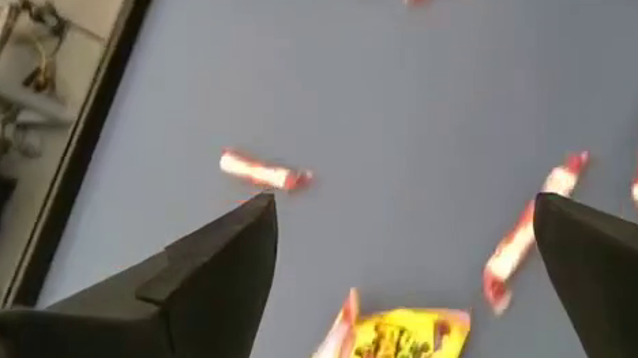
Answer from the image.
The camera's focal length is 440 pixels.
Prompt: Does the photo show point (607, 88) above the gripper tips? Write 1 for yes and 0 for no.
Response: 1

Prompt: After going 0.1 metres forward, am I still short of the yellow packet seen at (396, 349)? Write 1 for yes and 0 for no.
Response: 0

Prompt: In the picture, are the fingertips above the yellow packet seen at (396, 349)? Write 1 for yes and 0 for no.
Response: 1

